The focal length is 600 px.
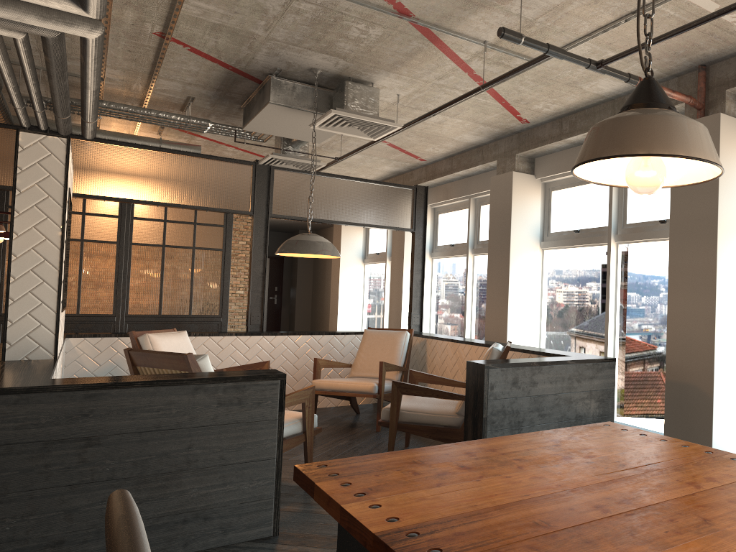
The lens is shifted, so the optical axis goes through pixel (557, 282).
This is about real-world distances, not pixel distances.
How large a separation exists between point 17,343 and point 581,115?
4.53 m

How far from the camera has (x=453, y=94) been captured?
17.9ft

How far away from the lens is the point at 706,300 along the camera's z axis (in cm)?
443

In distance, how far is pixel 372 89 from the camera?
5.19m

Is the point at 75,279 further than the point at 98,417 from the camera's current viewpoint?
Yes

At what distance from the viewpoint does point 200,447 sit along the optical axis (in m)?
2.86

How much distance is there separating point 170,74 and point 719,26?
4571 mm

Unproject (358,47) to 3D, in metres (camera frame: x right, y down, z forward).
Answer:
(-1.50, -1.76, 4.47)

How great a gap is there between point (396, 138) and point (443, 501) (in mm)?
6307

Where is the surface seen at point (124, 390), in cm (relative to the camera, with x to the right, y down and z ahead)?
(-194, 49, 268)

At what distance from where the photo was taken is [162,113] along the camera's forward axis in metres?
5.68

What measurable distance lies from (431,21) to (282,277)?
11.4 metres

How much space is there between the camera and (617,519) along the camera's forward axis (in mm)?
1261

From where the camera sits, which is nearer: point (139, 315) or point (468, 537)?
point (468, 537)

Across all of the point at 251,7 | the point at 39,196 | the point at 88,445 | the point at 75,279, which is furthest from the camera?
the point at 75,279

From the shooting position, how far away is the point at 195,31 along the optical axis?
430 centimetres

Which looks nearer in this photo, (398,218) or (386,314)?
(398,218)

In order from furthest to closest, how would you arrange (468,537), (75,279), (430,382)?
(75,279) → (430,382) → (468,537)

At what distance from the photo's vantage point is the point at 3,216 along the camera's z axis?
628 centimetres

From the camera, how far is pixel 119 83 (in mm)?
5415

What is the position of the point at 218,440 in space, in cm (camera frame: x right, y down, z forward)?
(-164, 77, 290)

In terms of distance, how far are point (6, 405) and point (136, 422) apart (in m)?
0.45

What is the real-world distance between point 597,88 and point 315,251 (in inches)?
107
